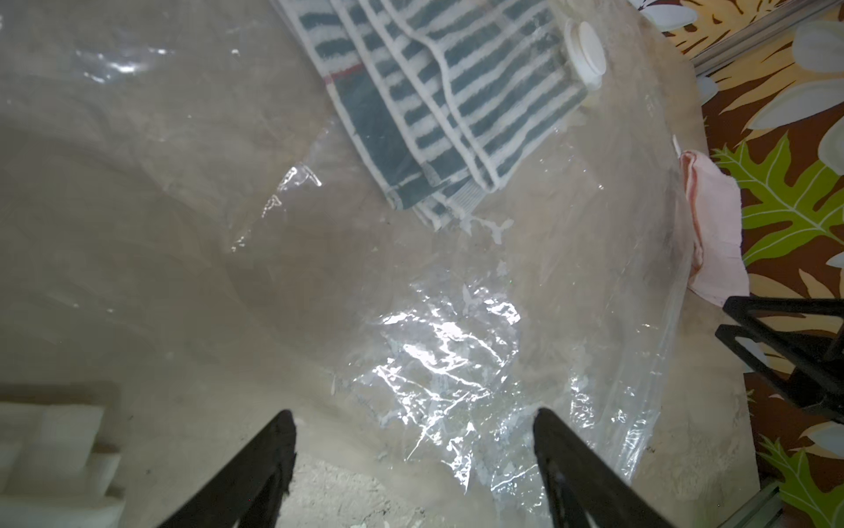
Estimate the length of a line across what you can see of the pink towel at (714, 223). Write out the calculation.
Physical size ≈ 20.3 cm
Opposite edges: (710, 159), (720, 305)
Size in the image = √((720 - 710)² + (305 - 159)²) = 146 px
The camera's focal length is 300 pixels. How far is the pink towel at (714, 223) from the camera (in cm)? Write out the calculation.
Distance = focal length × physical size / size in the image = 300 × 20.3 / 146 = 41.7 cm
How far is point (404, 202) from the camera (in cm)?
19.8
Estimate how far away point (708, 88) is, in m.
0.626
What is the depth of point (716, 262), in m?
0.413
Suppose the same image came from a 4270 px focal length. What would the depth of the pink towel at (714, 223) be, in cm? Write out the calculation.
Distance = focal length × physical size / size in the image = 4270 × 20.3 / 146 = 593.7 cm
